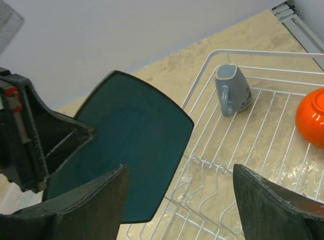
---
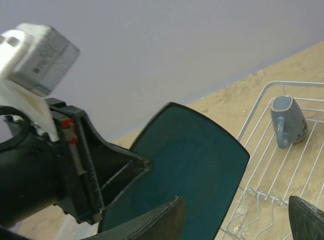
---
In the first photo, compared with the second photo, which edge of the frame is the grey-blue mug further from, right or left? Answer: right
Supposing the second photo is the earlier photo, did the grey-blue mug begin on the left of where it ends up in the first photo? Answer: no
